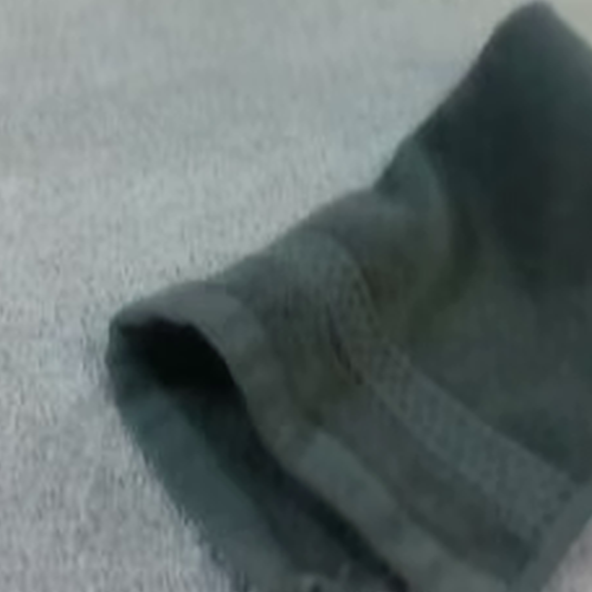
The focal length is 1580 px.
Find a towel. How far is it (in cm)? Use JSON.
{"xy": [408, 395], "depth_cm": 34.5}
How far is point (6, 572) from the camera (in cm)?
30.9
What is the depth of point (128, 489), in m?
0.326
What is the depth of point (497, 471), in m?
0.339
